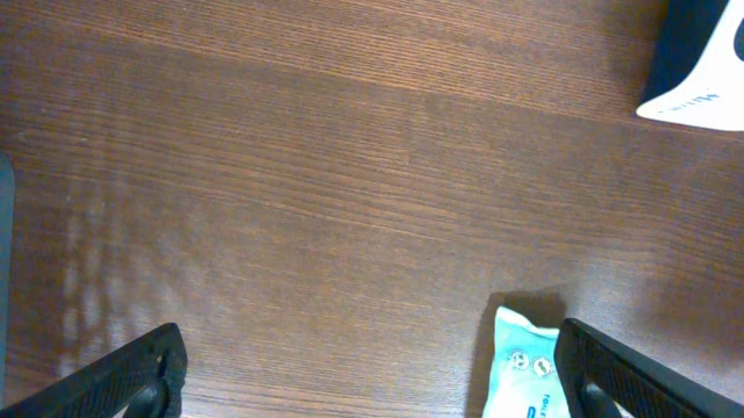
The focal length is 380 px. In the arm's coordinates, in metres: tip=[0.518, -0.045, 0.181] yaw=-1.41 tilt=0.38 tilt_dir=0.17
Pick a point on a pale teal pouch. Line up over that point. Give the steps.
Pale teal pouch: pixel (526, 390)
Where the gripper would land: (373, 234)
Error right in the image: about 0.110 m
Error up in the image: about -0.109 m
Image right, in the arm's axes = (cos(yaw), sin(yaw)) = (cos(-1.41), sin(-1.41)) = (0.160, -0.987)
Image up, in the arm's axes = (-sin(yaw), cos(yaw)) = (0.987, 0.160)
Move = error right * image right + error up * image up = 0.110 * (0.160, -0.987) + (-0.109) * (0.987, 0.160) = (-0.090, -0.126) m
Goal = tip + move = (0.518, -0.045) + (-0.090, -0.126) = (0.428, -0.171) m
Distance to move = sqrt((-0.090)^2 + (-0.126)^2) = 0.155 m
Already lined up (within 0.02 m)? 0.155 >= 0.02, so no
